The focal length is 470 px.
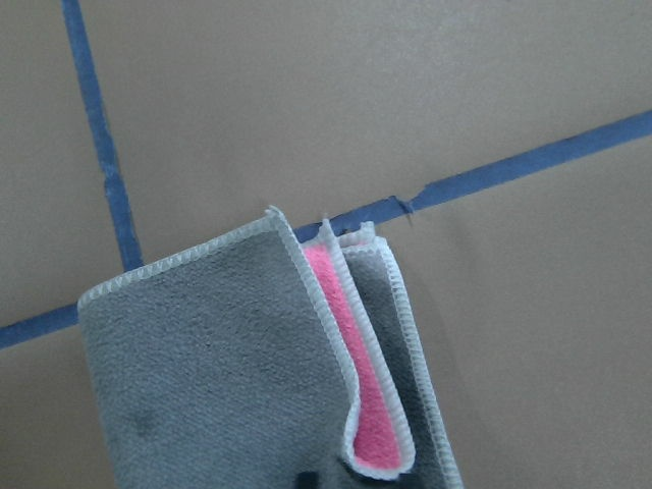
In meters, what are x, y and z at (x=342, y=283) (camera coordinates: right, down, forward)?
(0.007, 0.016, 0.203)

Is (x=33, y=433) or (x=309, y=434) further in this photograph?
(x=33, y=433)

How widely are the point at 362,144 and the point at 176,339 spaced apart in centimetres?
12.1

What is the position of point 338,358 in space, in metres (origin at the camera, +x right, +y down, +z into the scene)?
(0.005, 0.046, 0.195)

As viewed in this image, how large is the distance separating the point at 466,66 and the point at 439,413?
0.154 metres

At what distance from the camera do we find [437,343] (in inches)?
7.91

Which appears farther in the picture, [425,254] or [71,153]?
[71,153]

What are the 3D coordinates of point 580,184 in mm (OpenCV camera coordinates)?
(109, -27, 203)

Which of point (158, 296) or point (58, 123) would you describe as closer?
point (158, 296)

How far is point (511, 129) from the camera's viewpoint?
0.210 meters

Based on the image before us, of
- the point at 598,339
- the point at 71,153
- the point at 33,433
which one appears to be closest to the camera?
the point at 598,339

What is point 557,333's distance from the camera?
0.640ft

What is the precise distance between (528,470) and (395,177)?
0.133m

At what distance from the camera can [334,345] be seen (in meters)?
0.196

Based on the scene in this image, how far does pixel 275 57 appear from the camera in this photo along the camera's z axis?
0.232 metres

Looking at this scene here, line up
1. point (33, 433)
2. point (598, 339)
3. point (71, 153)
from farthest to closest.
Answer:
point (71, 153), point (33, 433), point (598, 339)

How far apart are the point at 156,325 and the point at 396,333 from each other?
0.105m

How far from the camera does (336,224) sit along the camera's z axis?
215mm

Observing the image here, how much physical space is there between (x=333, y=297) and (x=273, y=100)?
0.101 metres

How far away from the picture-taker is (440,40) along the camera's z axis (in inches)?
8.70

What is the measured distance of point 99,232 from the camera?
23.0 centimetres

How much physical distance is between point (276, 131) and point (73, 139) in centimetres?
10.5

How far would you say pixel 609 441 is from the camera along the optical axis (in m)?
0.186
